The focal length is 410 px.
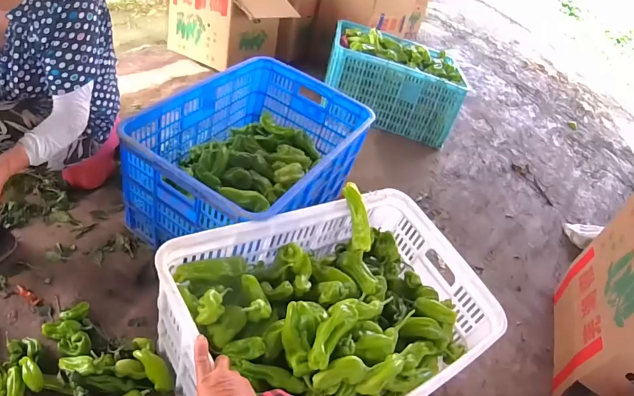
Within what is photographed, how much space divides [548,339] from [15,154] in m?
1.540

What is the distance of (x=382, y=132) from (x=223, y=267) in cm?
117.8

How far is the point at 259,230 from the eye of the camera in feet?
2.430

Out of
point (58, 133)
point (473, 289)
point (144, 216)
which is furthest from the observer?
point (144, 216)

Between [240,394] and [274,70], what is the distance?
998 mm

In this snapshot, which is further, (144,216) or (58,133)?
(144,216)

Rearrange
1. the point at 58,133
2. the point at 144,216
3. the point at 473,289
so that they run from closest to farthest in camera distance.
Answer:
the point at 58,133 < the point at 473,289 < the point at 144,216

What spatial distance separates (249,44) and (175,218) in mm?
1164

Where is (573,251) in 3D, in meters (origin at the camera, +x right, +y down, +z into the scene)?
(1.192, 0.188, 1.574)

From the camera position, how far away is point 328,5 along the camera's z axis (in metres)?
1.904

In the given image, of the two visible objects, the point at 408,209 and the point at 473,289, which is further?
the point at 408,209

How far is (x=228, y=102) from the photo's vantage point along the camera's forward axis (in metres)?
1.202

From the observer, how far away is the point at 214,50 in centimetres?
168.4

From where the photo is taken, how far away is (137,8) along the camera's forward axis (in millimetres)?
3668

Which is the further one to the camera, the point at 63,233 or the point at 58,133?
the point at 63,233

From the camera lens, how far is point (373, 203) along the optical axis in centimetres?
93.1

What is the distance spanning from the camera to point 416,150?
5.629 feet

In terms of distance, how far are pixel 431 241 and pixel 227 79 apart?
726mm

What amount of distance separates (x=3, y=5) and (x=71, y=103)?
268 millimetres

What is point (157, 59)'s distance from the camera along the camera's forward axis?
1819 mm

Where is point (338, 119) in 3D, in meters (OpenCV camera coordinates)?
(0.071, -0.243, 1.244)

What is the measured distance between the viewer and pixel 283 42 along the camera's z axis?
6.503 ft

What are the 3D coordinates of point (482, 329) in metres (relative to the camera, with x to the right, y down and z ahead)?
(0.374, 0.267, 0.802)
